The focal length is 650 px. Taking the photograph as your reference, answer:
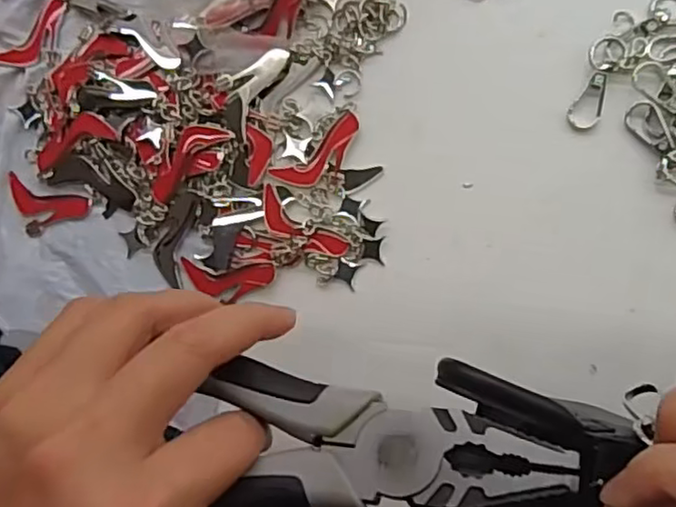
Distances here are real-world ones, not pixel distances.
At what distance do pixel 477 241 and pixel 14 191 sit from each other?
229mm

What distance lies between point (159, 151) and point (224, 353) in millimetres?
145

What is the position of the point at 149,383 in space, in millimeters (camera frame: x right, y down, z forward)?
(-53, 37, 182)

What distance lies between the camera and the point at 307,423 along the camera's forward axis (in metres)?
0.201

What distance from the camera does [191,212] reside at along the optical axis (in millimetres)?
311

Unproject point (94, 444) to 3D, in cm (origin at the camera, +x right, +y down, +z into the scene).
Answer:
(-6.3, 5.0, 16.9)

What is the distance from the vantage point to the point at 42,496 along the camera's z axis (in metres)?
0.163

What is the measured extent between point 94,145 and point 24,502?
0.196 m

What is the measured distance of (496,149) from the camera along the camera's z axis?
0.290 metres

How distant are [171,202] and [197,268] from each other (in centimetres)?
3.4

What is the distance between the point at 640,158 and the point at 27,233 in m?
0.288

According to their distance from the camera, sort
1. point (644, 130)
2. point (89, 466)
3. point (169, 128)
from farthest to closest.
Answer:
point (169, 128)
point (644, 130)
point (89, 466)

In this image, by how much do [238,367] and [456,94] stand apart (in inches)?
6.39

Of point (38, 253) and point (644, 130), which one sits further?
point (38, 253)

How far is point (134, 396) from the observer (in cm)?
18.0

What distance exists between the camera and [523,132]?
0.948 feet

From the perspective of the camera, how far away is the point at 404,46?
11.90 inches

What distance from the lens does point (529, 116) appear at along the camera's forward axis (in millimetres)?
289

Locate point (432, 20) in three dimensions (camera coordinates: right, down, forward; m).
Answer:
(0.043, -0.106, 0.301)

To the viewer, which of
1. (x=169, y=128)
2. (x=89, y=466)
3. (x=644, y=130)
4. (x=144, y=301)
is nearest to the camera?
(x=89, y=466)

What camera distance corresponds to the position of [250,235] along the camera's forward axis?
30.2cm

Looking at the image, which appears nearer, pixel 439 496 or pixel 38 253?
pixel 439 496

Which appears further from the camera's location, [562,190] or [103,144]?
[103,144]
